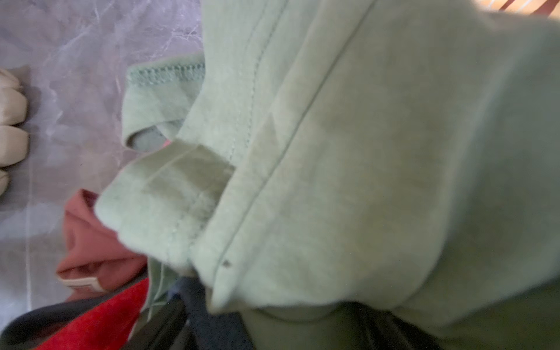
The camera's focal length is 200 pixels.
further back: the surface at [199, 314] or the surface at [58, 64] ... the surface at [58, 64]
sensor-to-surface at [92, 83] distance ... 18.7 centimeters
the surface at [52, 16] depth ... 20.8 centimeters
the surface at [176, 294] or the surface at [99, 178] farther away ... the surface at [99, 178]
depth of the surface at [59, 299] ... 15.2 centimeters
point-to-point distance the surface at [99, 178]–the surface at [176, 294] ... 15.1 centimeters
